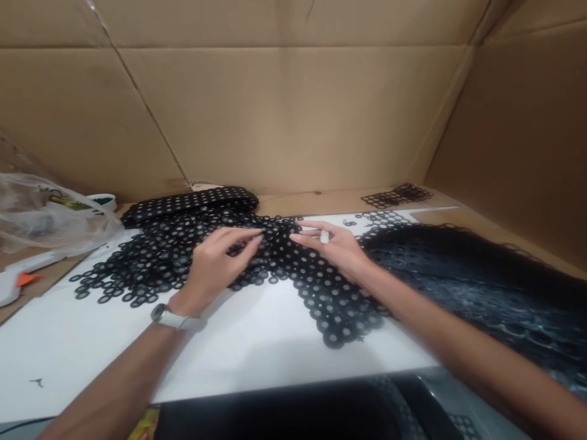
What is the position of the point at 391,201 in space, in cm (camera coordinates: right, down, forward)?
(31.3, -8.1, 62.3)

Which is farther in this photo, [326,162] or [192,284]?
[326,162]

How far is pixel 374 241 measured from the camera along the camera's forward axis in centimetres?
45.4

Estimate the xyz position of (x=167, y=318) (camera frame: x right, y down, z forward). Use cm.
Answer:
(-15.6, 16.3, 24.0)

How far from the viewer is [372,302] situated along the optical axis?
0.320 meters

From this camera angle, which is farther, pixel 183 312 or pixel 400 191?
pixel 400 191

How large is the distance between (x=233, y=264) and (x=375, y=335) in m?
0.248

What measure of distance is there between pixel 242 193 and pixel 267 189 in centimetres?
10.0

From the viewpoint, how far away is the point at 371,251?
422mm

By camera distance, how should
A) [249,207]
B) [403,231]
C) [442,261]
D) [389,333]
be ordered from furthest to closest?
[249,207]
[403,231]
[442,261]
[389,333]

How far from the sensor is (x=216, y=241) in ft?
0.933

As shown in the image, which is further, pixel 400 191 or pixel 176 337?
pixel 400 191

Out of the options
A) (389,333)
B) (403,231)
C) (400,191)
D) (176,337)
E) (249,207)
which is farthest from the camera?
(400,191)

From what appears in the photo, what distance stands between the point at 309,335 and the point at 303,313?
1.50 inches

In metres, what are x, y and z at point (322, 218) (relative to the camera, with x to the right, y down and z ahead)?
(0.083, -0.005, 0.552)

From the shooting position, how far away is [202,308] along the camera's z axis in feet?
0.886

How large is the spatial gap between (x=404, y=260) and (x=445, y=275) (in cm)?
6.7

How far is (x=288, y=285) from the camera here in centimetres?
36.0

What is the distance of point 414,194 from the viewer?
65.7 centimetres

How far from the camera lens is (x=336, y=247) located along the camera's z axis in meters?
0.307

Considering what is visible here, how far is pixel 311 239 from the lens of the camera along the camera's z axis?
329 mm

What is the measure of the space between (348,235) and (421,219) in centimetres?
34.6

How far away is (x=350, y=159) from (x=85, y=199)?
0.737 meters
